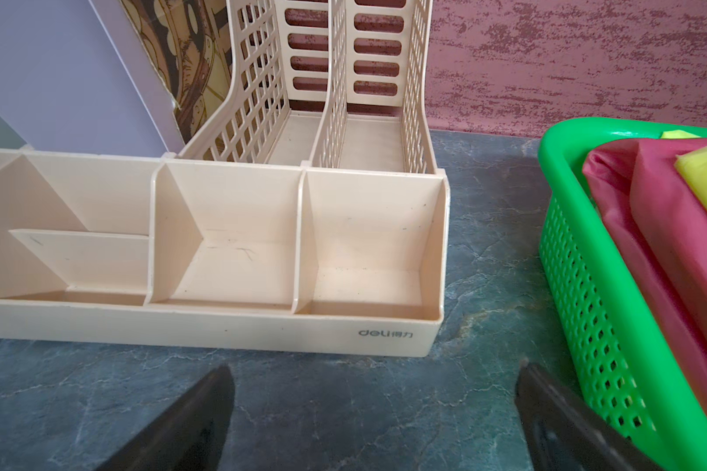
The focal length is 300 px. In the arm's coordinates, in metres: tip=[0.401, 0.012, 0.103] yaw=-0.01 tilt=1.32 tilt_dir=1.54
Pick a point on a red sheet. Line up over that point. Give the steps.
Red sheet: pixel (610, 162)
Spot straight below the gripper: (364, 453)
Offset right in the picture ≈ 0.168 m
Offset up in the picture ≈ 0.139 m
Picture right, in the arm's axes = (cos(yaw), sin(yaw)) = (cos(-0.01), sin(-0.01)) = (1.000, -0.010)
Picture up, in the arm's axes = (-sin(yaw), cos(yaw)) = (0.010, 1.000)
Move = offset right × picture right + offset up × picture up = 0.168 × (1.000, -0.010) + 0.139 × (0.010, 1.000) = (0.169, 0.137) m
Target = tip + move = (0.401, 0.012) + (0.169, 0.137) = (0.570, 0.149) m
Length of the move = √(0.169² + 0.137²) = 0.218 m
Already lined up (within 0.02 m)? 0.218 ≥ 0.02, so no
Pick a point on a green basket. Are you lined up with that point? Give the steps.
Green basket: pixel (683, 445)
Spot straight below the gripper: (364, 453)
Offset right in the picture ≈ 0.091 m
Offset up in the picture ≈ -0.017 m, ignoring height (the point only appears above the landing spot because of the viewpoint)
Picture right, in the arm's axes = (cos(yaw), sin(yaw)) = (cos(-0.01), sin(-0.01)) = (1.000, -0.010)
Picture up, in the arm's axes = (-sin(yaw), cos(yaw)) = (0.010, 1.000)
Move = offset right × picture right + offset up × picture up = 0.091 × (1.000, -0.010) + (-0.017) × (0.010, 1.000) = (0.091, -0.018) m
Target = tip + move = (0.401, 0.012) + (0.091, -0.018) = (0.492, -0.006) m
Length of the move = √(0.091² + (-0.018)²) = 0.093 m
Lined up (within 0.02 m)? 0.093 ≥ 0.02, so no
